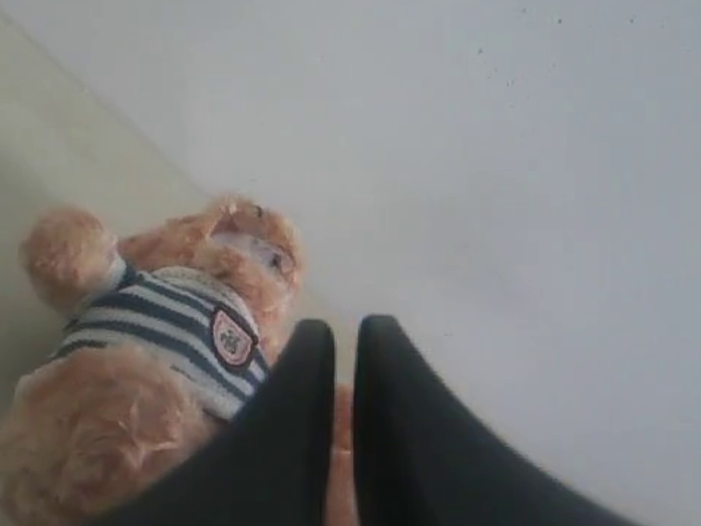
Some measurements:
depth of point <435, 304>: 76.4cm
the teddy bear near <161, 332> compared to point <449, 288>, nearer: the teddy bear near <161, 332>
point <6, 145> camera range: 49.9cm
